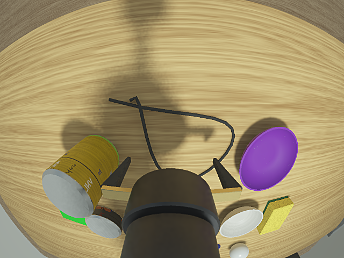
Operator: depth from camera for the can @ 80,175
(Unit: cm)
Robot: approx. 13.5 centimeters
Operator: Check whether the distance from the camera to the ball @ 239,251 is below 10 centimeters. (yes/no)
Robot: no
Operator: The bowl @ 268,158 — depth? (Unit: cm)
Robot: approx. 23.1 centimeters
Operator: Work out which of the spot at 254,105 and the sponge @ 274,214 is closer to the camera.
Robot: the spot at 254,105
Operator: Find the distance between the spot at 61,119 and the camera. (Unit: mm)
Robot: approx. 215 millimeters
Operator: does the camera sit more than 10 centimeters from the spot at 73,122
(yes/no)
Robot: yes
